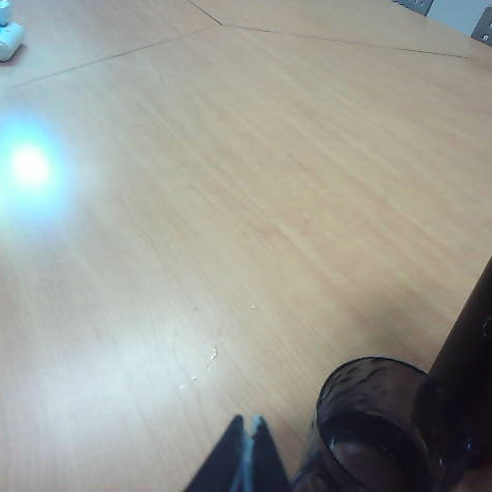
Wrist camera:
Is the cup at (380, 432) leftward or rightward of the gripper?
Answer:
right
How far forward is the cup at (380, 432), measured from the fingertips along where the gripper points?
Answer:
0.134 m
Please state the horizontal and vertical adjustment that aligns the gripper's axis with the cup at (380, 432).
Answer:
0.063 m right; 0.162 m down
